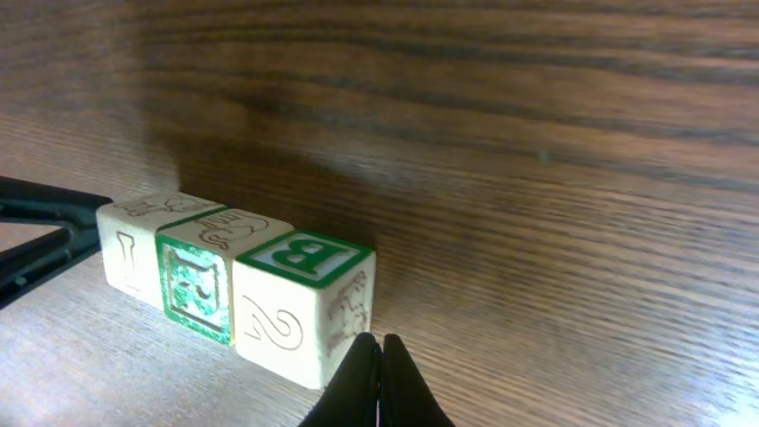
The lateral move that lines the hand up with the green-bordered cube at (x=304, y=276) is 2 centimetres to the left.
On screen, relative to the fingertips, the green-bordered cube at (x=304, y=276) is higher.
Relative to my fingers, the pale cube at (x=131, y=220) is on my left.
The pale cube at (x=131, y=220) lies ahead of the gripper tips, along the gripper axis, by 4 centimetres.
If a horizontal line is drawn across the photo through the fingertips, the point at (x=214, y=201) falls above it.
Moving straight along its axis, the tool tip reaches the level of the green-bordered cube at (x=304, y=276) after 1 centimetre.
